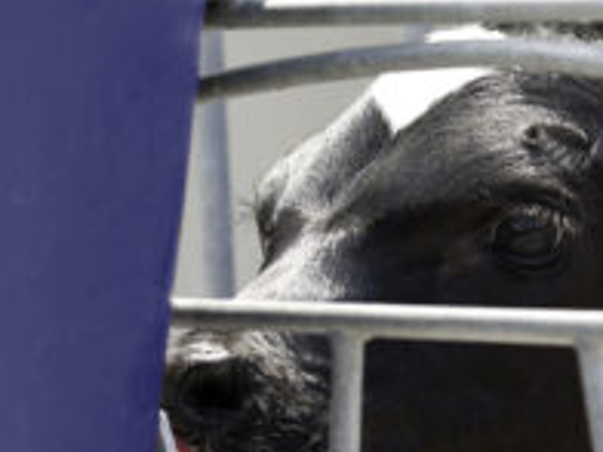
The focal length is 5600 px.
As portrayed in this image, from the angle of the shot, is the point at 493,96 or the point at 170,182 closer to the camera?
the point at 170,182

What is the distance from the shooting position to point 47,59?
152 inches

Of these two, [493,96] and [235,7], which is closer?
[235,7]

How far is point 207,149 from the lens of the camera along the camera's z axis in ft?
19.8

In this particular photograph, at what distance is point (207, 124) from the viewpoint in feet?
19.6

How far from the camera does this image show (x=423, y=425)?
210 inches

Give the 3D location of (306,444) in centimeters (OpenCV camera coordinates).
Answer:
(0, 20, 503)

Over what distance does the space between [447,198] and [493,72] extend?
0.34 meters

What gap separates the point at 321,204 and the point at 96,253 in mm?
1768

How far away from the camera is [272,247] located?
5.84 m

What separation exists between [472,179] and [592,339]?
5.14 feet

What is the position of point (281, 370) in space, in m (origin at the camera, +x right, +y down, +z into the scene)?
(-0.02, 0.13, 5.07)

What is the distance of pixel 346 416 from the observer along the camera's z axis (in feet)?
14.0

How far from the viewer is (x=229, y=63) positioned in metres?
7.98

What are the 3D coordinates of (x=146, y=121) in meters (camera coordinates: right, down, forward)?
(-0.11, -0.07, 4.01)

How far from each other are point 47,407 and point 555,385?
63.8 inches

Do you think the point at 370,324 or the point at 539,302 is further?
the point at 539,302

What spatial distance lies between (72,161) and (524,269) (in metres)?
1.62

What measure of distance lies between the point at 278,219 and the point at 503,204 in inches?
16.2

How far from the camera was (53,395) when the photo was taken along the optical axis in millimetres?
3915

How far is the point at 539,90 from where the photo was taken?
568 cm
